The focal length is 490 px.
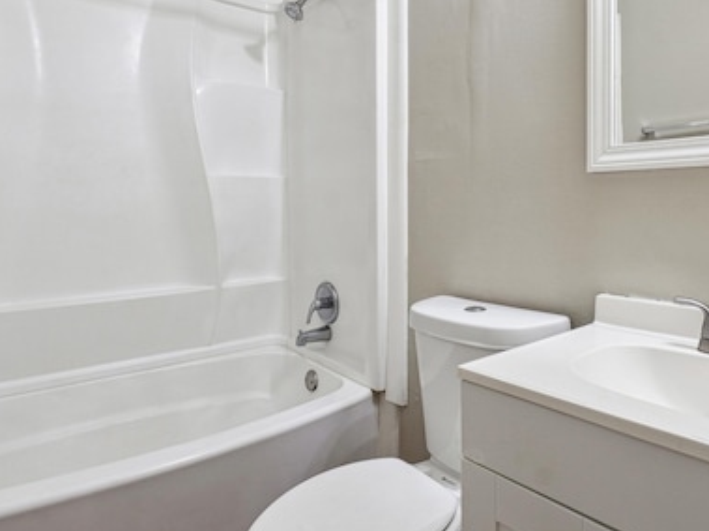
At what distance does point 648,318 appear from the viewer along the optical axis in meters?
0.97

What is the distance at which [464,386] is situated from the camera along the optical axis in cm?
84

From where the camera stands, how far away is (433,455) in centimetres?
134

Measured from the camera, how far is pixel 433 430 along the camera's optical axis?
132 cm

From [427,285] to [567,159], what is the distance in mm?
613

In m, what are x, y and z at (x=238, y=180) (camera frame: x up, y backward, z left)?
(0.37, -2.15, 0.48)

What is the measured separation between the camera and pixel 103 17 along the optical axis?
73.3 inches

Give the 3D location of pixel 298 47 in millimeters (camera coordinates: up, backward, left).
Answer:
(954, -2109, 234)

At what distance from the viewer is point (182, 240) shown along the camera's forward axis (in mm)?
2100

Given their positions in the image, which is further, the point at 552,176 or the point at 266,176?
the point at 266,176

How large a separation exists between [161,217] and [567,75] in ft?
5.27

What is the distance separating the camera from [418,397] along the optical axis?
1629 millimetres

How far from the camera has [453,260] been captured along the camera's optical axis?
1.45 metres

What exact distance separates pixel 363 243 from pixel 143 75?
3.55 ft

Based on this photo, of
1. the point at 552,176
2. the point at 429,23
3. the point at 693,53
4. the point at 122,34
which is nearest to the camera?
the point at 693,53

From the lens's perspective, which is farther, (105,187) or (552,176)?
(105,187)

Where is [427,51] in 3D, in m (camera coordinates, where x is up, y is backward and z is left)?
(0.67, -1.45, -0.23)

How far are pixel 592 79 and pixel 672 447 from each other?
2.58 feet

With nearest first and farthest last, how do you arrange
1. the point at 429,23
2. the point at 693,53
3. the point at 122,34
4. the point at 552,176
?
the point at 693,53, the point at 552,176, the point at 429,23, the point at 122,34

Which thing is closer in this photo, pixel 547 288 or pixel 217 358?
pixel 547 288

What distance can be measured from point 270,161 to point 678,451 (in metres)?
1.97

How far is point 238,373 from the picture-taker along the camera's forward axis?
219 cm

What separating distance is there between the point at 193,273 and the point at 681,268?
5.86ft
